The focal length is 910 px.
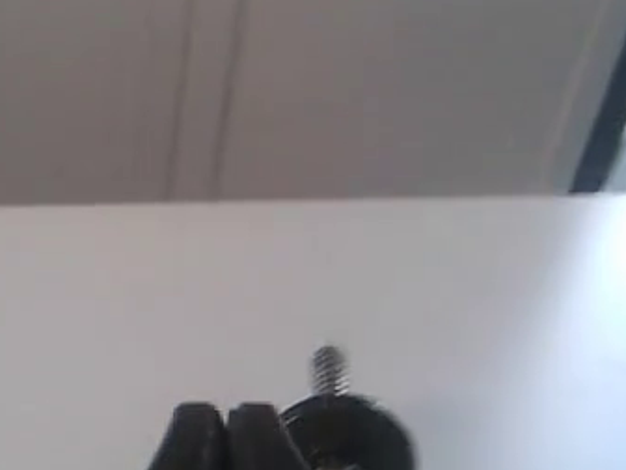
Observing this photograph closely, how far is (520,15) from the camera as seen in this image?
1.307 m

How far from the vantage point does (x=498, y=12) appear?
4.240 ft

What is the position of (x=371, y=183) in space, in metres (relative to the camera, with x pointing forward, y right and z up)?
(1.369, 0.086, 0.076)

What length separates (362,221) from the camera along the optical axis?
0.932 metres

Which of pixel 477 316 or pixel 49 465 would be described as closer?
pixel 49 465

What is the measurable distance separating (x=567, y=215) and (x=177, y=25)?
20.59 inches

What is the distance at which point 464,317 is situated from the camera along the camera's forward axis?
0.792 meters

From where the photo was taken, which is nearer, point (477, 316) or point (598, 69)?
point (477, 316)

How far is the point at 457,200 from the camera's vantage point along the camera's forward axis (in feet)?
3.344

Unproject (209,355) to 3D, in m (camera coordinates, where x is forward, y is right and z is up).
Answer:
(0.677, -0.077, -0.089)

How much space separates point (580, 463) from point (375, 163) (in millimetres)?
761

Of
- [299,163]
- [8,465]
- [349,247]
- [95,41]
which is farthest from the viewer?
[299,163]

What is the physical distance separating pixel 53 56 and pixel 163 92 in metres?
0.151

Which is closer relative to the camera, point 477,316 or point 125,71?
point 477,316

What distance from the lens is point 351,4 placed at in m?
1.216

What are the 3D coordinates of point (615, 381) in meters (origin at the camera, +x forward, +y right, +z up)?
(0.741, 0.230, -0.112)

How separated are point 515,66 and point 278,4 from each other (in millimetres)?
373

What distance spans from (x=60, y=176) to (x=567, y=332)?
2.310 feet

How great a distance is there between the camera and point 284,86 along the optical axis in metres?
1.246

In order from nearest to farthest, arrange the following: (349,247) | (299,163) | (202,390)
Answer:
(202,390), (349,247), (299,163)

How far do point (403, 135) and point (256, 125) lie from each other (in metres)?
0.224

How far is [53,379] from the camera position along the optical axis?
62.0 cm

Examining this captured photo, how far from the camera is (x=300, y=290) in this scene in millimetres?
786
